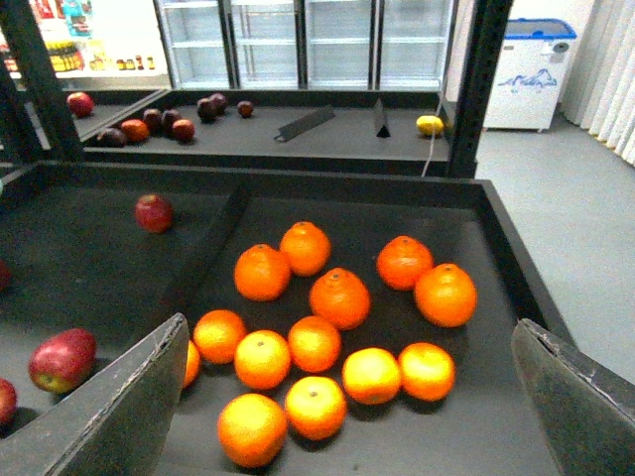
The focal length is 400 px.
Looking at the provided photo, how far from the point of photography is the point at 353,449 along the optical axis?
46.7 cm

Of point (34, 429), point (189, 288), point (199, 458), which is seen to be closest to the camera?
point (34, 429)

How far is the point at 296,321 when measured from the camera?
25.95 inches

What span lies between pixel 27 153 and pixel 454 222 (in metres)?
1.190

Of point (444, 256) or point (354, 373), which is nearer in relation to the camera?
point (354, 373)

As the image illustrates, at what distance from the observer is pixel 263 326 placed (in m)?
0.648

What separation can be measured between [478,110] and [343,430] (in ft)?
2.530

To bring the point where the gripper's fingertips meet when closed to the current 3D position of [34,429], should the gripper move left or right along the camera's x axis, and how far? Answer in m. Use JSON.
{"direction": "left", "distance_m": 0.053}

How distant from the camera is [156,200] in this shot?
2.847 feet

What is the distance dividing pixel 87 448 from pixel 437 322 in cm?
59.6

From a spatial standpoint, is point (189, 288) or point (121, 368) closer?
point (121, 368)

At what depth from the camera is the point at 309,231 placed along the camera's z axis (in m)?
0.737

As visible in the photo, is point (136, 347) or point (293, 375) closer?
point (136, 347)

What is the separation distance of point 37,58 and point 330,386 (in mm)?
1160

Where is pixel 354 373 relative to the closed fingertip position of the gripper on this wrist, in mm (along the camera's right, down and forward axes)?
(39, 144, 402)

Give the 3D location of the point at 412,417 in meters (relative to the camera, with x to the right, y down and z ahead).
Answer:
(0.120, 0.223, 0.500)

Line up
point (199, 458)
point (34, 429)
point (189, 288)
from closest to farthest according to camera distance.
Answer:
1. point (34, 429)
2. point (199, 458)
3. point (189, 288)

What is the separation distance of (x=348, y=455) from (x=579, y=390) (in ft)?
1.459

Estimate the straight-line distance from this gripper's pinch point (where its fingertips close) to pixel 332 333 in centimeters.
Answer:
48.0

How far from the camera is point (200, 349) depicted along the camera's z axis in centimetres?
56.6

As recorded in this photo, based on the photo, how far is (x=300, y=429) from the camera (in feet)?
1.523

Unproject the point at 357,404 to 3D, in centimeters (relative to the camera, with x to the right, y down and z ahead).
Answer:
(5.2, 21.1, 51.6)

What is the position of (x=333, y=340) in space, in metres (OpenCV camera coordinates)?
(0.022, 0.139, 0.560)

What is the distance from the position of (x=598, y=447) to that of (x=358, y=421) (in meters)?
0.463

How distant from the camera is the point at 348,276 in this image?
0.633 metres

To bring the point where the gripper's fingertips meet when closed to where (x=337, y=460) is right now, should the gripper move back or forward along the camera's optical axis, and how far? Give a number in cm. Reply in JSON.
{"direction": "forward", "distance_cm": 35.7}

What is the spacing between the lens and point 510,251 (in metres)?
0.715
